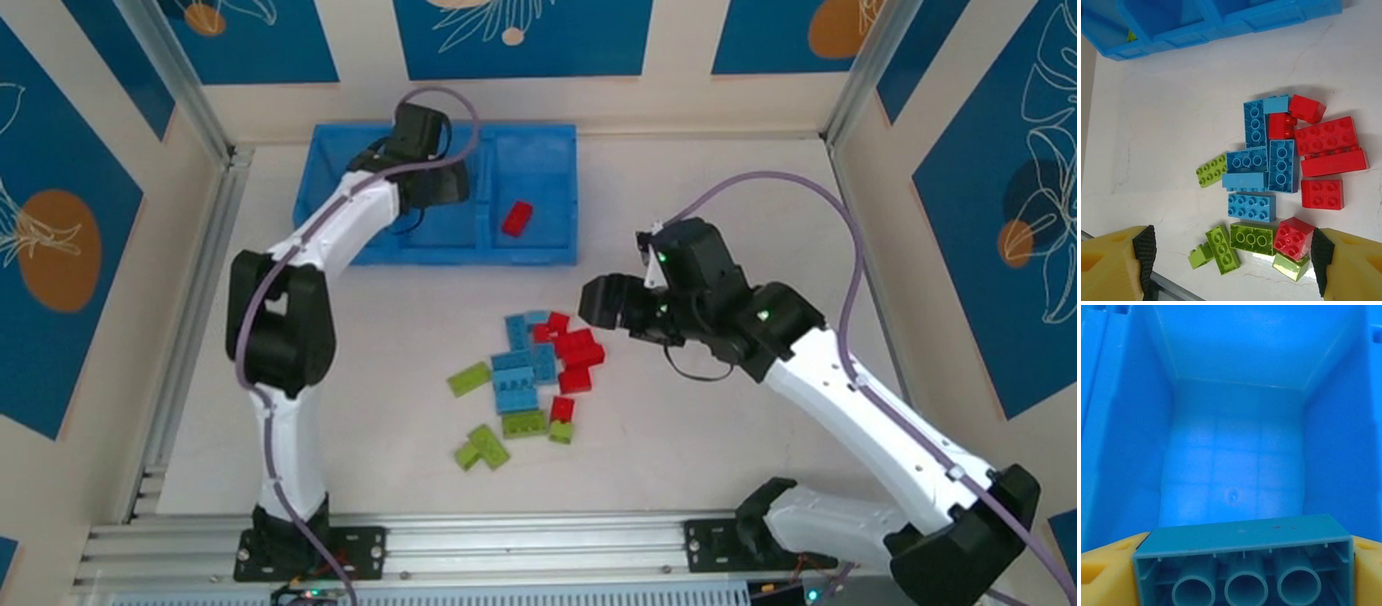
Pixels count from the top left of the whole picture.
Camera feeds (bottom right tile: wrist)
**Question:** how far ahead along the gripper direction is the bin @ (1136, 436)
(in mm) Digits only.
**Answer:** 71

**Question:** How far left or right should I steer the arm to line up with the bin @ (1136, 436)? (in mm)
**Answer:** 67 to the left

